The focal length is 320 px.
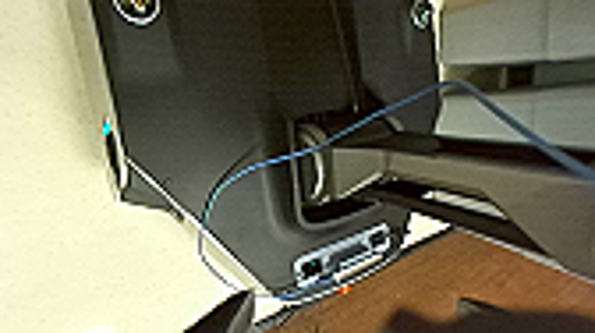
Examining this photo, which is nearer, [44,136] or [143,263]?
[44,136]

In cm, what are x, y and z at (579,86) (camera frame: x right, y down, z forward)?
(72.4, -20.5, 82.5)

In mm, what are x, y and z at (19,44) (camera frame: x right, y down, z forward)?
(-499, -220, 576)

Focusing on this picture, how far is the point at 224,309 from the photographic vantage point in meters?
0.116

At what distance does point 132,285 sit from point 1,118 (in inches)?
16.69

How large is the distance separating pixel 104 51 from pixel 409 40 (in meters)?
0.554

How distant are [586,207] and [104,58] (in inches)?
19.30

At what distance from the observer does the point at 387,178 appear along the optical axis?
1.349 feet

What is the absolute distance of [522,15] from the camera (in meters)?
0.906

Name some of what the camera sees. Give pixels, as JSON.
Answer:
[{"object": "thin blue cable", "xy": [267, 164]}]

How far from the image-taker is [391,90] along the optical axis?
0.655m

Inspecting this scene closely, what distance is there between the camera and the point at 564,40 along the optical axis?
33.02 inches

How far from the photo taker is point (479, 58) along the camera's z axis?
1037mm

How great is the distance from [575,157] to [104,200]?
762 millimetres

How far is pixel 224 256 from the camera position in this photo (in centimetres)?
49.6

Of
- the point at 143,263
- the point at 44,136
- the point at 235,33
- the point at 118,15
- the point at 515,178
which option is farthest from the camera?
the point at 143,263

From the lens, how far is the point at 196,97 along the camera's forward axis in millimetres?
453

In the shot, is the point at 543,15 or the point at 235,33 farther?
the point at 543,15
